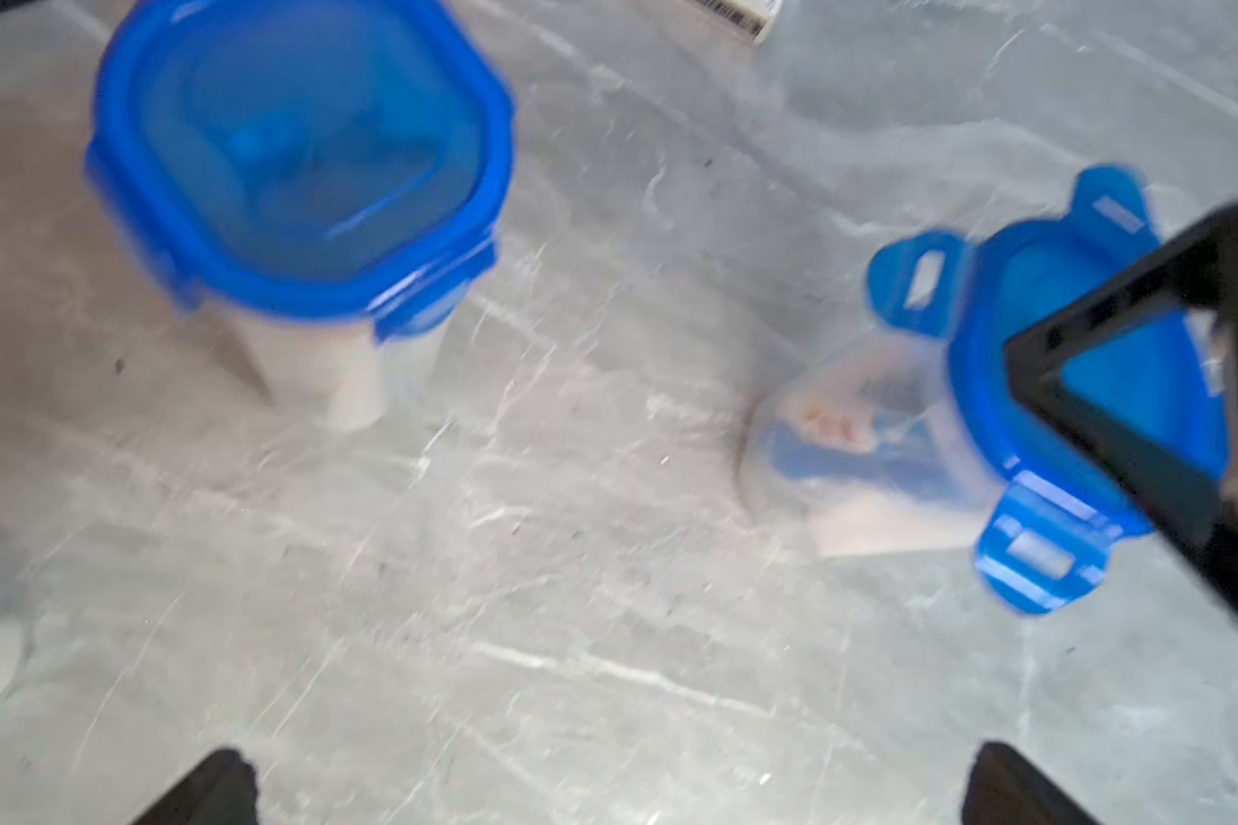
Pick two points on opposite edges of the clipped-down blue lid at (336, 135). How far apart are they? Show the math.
Real span ≈ 8.7 cm
Endpoints: (175, 302), (453, 16)
Span in the image = sqrt((453 - 175)^2 + (302 - 16)^2) = 399 px
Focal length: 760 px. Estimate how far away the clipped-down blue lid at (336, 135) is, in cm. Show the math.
Depth = focal length * real span / span in the image = 760 * 8.7 / 399 = 16.6 cm
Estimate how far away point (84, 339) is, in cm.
27.1
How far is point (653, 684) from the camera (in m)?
0.29
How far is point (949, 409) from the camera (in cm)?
20.5
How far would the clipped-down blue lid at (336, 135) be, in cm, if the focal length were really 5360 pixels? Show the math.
Depth = focal length * real span / span in the image = 5360 * 8.7 / 399 = 116.9 cm
